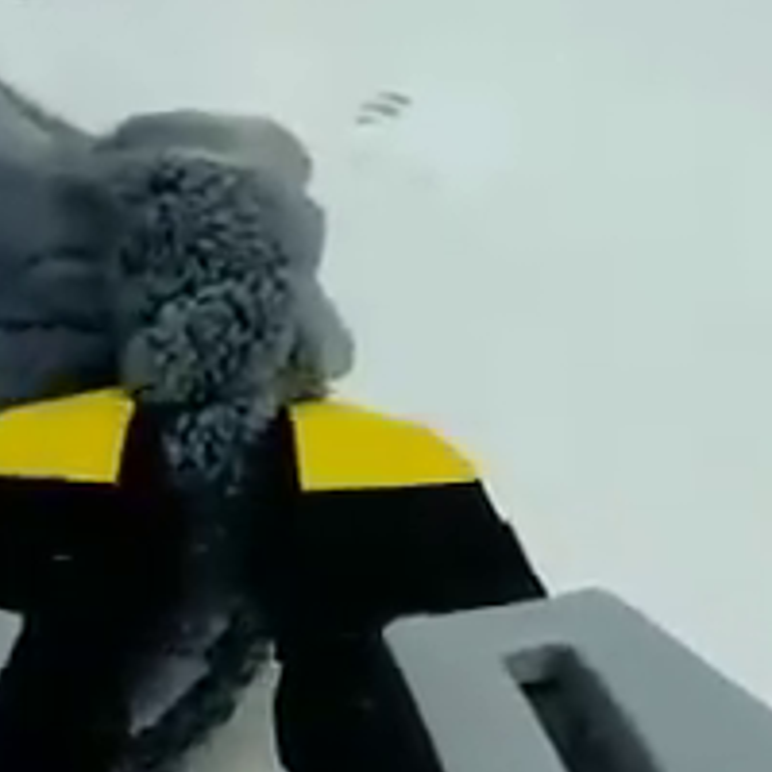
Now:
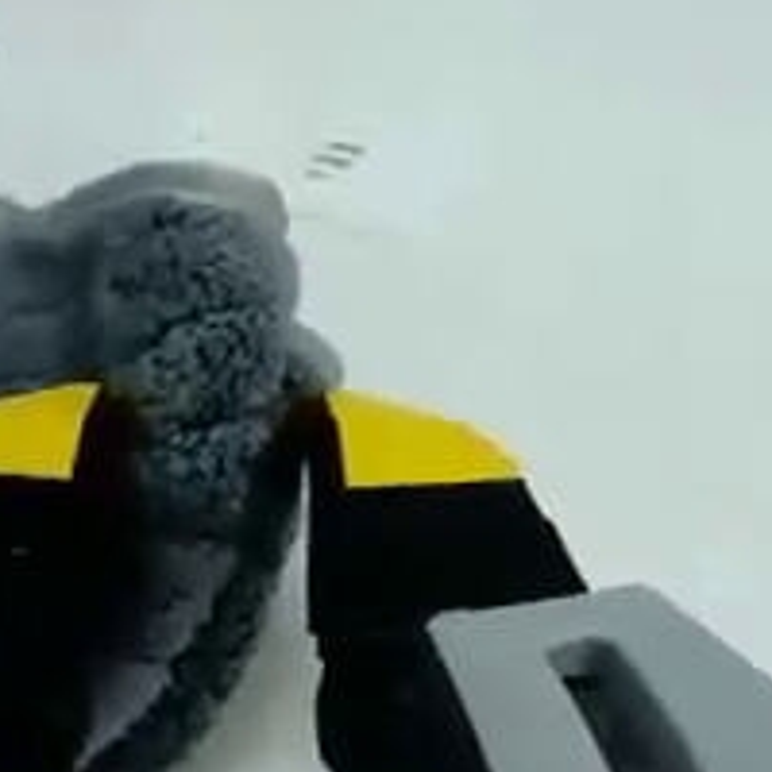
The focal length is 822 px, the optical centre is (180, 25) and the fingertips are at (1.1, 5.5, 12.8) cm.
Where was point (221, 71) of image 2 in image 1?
[265, 21]
